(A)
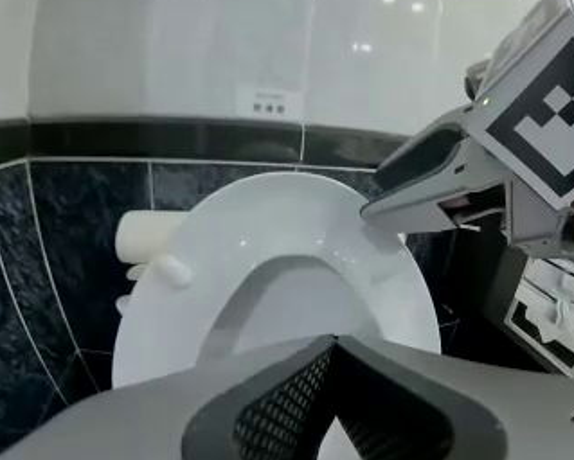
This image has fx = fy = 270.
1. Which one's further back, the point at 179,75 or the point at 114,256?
the point at 114,256
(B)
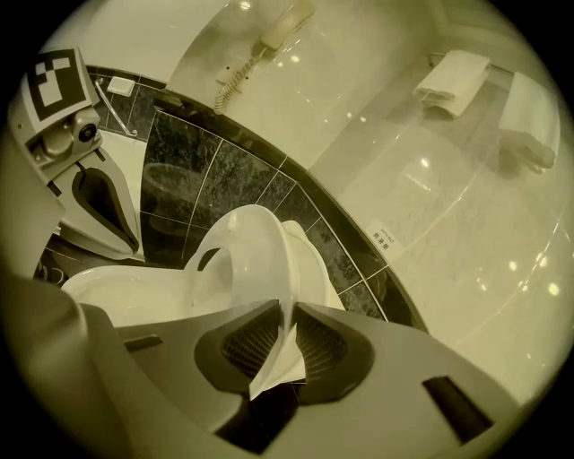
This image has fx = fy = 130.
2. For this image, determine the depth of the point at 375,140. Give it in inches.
13.0 in
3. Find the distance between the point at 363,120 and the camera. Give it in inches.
14.6 in
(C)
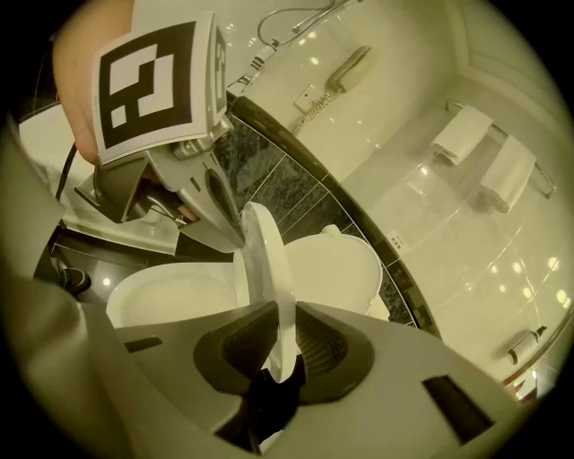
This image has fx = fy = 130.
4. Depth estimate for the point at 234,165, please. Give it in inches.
17.3 in
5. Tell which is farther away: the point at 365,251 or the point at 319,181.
the point at 319,181
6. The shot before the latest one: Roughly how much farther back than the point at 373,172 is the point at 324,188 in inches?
5.0 in
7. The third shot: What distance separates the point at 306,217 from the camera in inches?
31.1 in
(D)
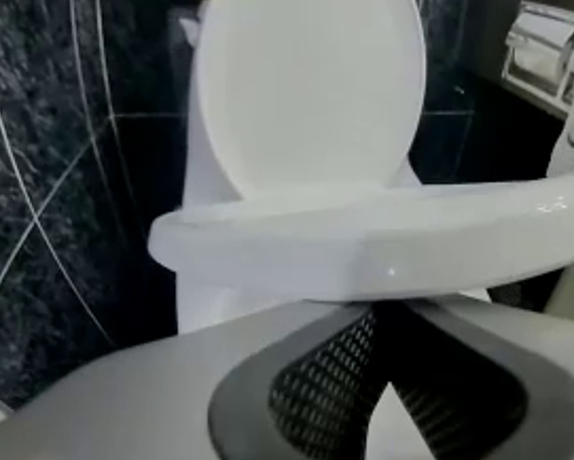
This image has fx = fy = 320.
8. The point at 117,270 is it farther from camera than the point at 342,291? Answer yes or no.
yes
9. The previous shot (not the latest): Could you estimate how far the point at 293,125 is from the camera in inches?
15.2 in
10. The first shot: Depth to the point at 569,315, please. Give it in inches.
10.5 in
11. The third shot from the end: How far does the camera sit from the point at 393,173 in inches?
11.1 in
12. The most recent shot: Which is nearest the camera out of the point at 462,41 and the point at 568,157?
the point at 568,157
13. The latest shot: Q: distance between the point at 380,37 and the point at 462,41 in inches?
14.6 in
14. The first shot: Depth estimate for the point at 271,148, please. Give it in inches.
16.4 in
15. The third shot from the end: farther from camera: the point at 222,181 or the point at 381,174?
the point at 222,181
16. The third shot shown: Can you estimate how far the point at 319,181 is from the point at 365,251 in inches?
16.3 in
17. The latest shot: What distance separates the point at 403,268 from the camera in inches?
3.6 in
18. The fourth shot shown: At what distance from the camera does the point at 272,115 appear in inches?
18.3 in
